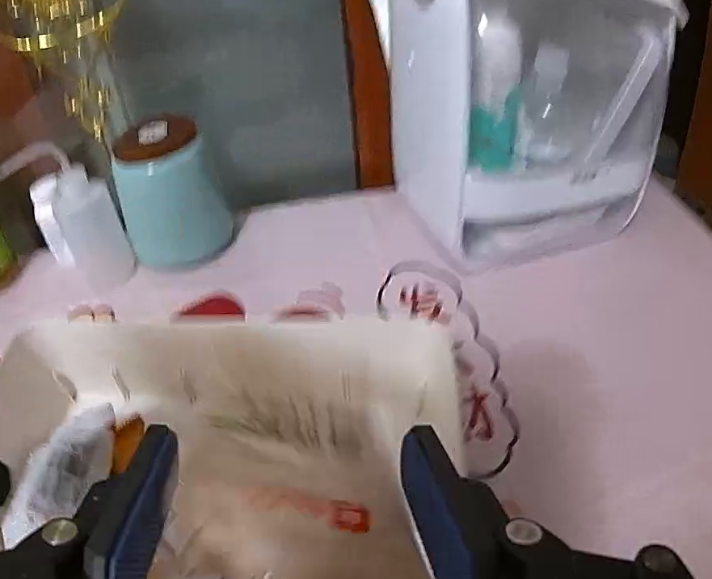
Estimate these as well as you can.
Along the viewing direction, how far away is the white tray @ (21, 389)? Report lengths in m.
I'd say 0.299 m.
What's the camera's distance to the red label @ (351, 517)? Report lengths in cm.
Roughly 25.8 cm from the viewpoint.
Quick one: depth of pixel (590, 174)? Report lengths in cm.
About 39.3 cm.
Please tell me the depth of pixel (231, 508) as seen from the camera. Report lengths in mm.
258 mm, roughly.
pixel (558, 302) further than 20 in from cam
no
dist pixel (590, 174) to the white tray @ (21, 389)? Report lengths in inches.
Best guess: 19.5 in.
